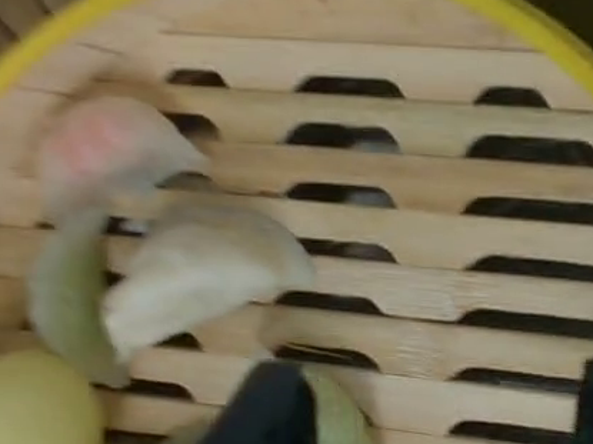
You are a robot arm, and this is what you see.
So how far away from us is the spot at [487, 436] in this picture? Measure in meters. 0.327 meters
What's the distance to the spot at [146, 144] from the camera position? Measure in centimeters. 33.9 centimeters
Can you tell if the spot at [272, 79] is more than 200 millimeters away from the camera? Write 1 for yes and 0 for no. 1
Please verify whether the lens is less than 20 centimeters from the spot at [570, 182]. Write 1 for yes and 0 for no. 0
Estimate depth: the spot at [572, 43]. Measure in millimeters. 279 millimeters
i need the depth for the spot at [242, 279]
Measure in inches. 12.8 inches
